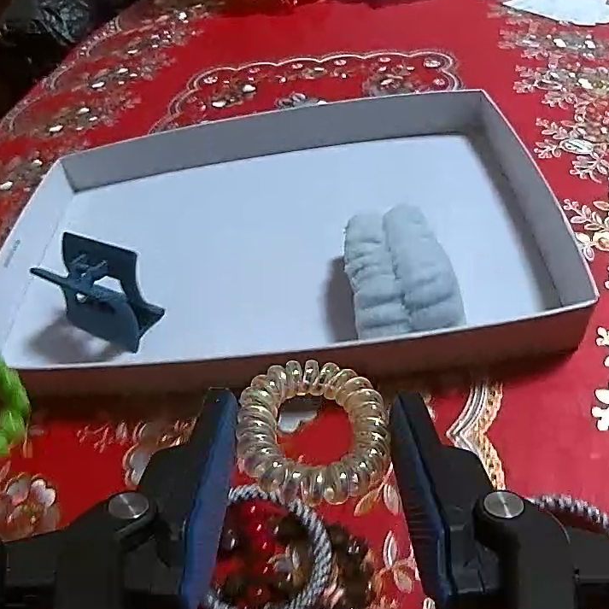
- Looking at this photo directly, which side of the picture is the pale blue scrunchie on, left or right?
- right
- If the hand sits mid-frame, which side of it, left or right, has more room to spare because of the pale blue scrunchie?
- left
